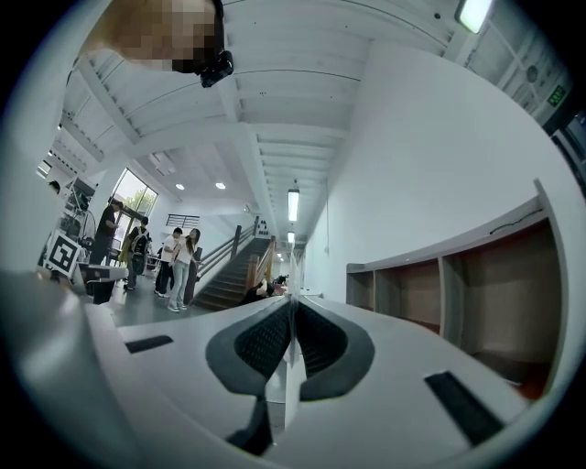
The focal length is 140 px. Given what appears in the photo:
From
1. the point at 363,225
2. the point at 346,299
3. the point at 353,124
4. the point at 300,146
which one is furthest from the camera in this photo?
the point at 300,146

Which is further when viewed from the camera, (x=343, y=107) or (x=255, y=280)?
(x=255, y=280)

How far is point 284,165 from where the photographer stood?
2.153m

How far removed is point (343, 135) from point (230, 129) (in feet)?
4.221

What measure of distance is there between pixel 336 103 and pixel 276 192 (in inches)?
79.96

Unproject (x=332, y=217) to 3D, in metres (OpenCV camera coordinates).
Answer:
(0.499, -0.161, 1.797)

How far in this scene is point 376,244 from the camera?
29.64 inches

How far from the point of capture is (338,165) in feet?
5.391

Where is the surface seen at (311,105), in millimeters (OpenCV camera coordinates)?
(179, -1347, 1199)

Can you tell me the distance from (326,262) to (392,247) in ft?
4.530

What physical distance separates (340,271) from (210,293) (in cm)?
310.2

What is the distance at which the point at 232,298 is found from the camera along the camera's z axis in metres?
2.826

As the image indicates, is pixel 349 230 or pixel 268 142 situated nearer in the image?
pixel 349 230

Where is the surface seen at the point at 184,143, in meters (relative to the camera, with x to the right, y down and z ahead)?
(-1.547, -1.205, 1.431)

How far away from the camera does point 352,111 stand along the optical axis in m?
1.101

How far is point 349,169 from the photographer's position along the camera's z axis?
126.1 centimetres

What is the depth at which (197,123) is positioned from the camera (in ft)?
4.186

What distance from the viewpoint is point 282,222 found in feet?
14.358

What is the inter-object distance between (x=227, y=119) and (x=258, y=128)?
0.400 meters

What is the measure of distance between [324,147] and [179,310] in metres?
3.680

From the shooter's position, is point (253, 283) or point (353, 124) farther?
point (253, 283)

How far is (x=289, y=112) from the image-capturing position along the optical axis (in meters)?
1.294

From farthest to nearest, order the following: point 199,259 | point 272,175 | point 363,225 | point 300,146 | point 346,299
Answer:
point 199,259 > point 272,175 > point 300,146 > point 363,225 > point 346,299
